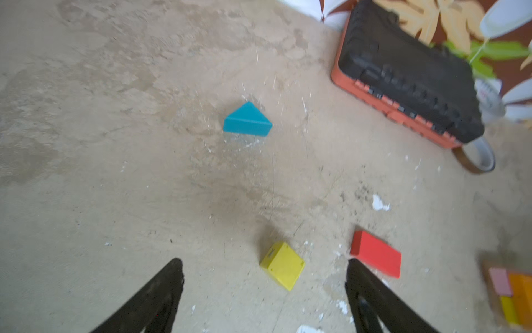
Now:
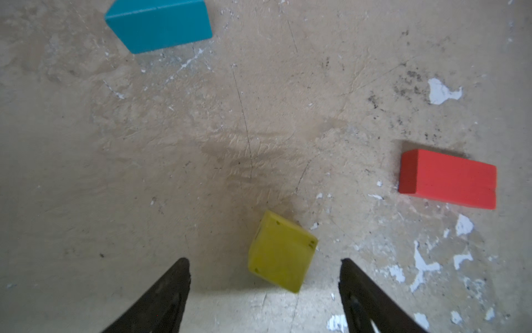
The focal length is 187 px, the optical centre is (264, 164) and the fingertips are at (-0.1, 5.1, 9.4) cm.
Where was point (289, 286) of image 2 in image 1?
[286, 285]
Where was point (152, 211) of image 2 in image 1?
[209, 222]
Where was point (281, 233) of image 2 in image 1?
[287, 253]
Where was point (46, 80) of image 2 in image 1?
[171, 129]
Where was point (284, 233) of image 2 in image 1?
[289, 253]
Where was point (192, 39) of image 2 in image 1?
[256, 134]
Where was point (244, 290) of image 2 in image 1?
[251, 290]
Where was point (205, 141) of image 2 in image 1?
[249, 190]
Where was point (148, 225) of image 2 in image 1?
[204, 230]
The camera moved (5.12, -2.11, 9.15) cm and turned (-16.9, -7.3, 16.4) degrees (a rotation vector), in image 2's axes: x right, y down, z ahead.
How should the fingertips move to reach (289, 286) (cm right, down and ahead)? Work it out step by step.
Match in image 1: (286, 285)
Lens distortion: small
Without the rotation = (286, 285) rotated by (16.9, 7.3, -16.4) degrees = (329, 208)
Shift in y = 208 − 286 = -78 px
Pixels from centre = 208 − 164 = 44 px
Depth = (focal length × move down − pixels from centre × move ahead) ÷ shift = (187 × (-2.11) − 44 × 9.15) ÷ (-78) = (-394.57 − 402.6) ÷ (-78) = -797.17 ÷ (-78) = 10.2 cm
Right of the camera ≈ 1.4 cm
Down from the camera ≈ 6.3 cm
Offset = (right, down, depth) − fingertips = (1.4, 6.3, 10.2) − (-0.1, 5.1, 9.4) = (1.5, 1.2, 0.8) cm
Would closing now pinch that exact spot? maybe
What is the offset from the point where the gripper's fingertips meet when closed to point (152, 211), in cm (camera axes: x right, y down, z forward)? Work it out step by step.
Match in image 1: (209, 222)
Lens distortion: small
Without the rotation = (209, 222) rotated by (16.9, 7.3, -16.4) degrees = (246, 174)
Shift in x = 246 − 152 = 94 px
Pixels from centre = 246 − 264 = -18 px
Depth = (focal length × move right − pixels from centre × move ahead) ÷ shift = (187 × 5.12 − (-18) × 9.15) ÷ 94 = (957.44 − (-164.7)) ÷ 94 = 1122.14 ÷ 94 = 11.9 cm
Right of the camera ≈ -7.2 cm
Down from the camera ≈ 2.8 cm
Offset = (right, down, depth) − fingertips = (-7.2, 2.8, 11.9) − (-0.1, 5.1, 9.4) = (-7.1, -2.3, 2.5) cm
Would closing now pinch that exact spot? no
